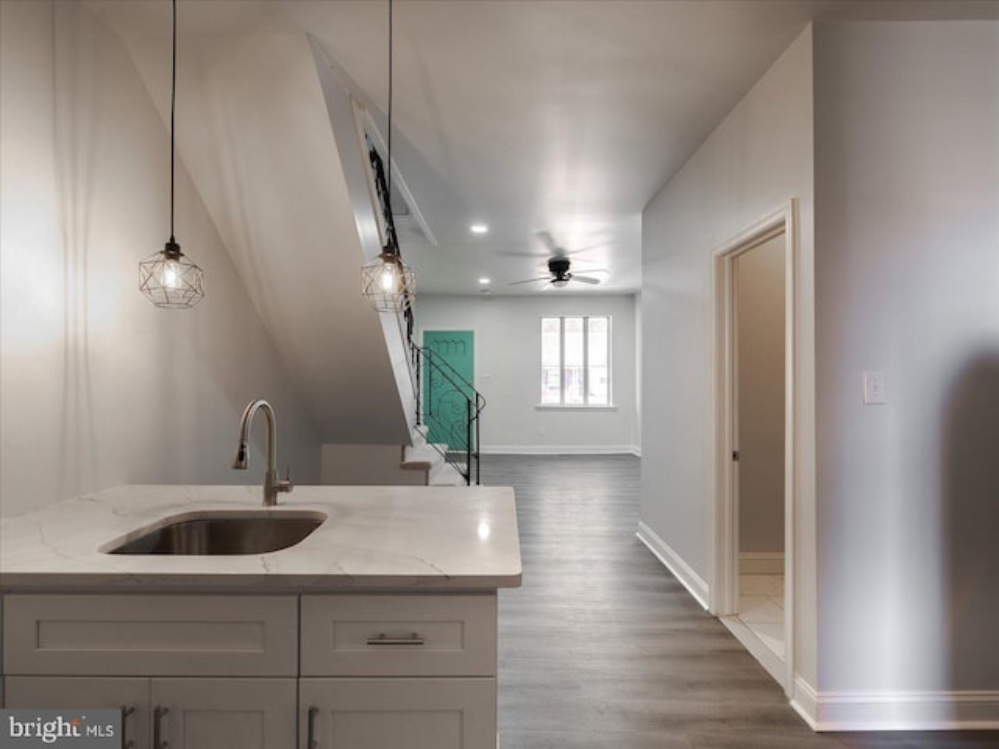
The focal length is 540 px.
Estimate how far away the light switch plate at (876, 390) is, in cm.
210.0
